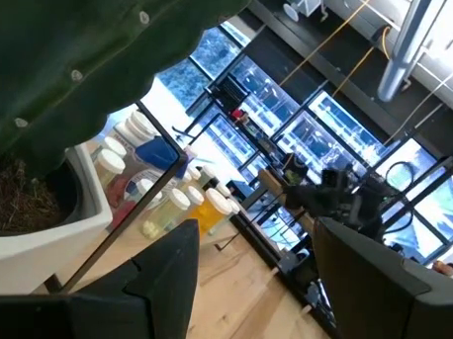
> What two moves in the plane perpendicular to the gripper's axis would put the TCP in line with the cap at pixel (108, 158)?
left: 11.8 cm and down: 2.8 cm
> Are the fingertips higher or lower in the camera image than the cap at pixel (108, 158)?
lower
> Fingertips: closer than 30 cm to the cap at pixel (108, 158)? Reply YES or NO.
YES
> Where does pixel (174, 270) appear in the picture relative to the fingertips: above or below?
below
